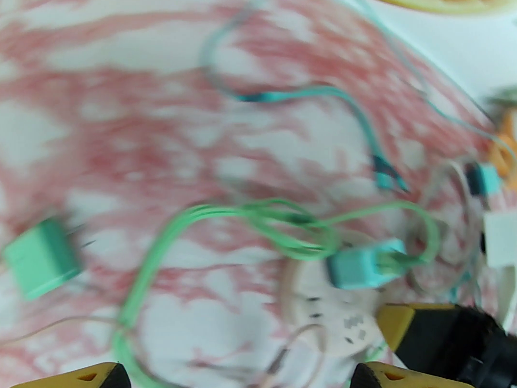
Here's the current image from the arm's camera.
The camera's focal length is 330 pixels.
Suppose a fan blew on the loose green plug located at <43, 258> from the side that faces away from the centre of the picture. Which way would it get pushed, left or right? Answer: right
Reading the scene left to right like a line of text, which comes first, the loose green plug located at <43, 258> or the socket located at <324, 306>? Answer: the loose green plug
